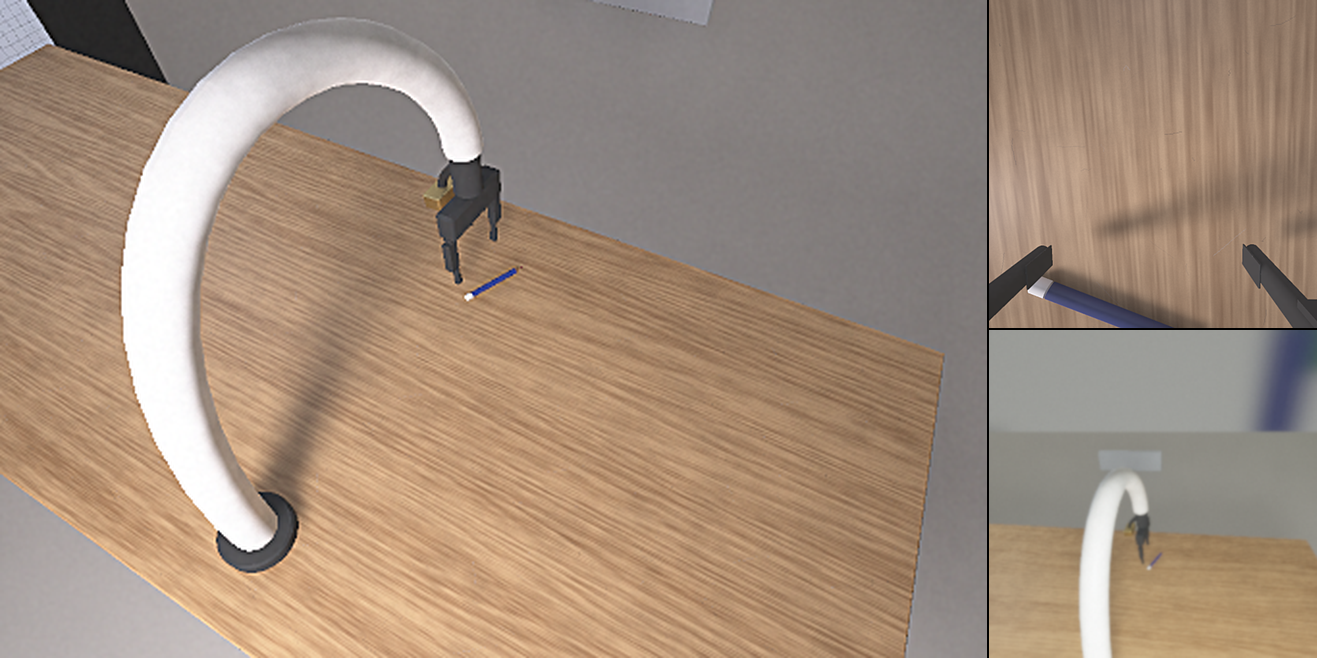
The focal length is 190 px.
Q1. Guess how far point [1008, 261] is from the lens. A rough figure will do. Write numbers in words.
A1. twelve centimetres

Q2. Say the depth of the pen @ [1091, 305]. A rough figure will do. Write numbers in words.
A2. eleven centimetres

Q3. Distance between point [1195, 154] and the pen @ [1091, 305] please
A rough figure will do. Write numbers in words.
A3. ten centimetres

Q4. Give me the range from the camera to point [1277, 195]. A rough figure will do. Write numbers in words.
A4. ten centimetres

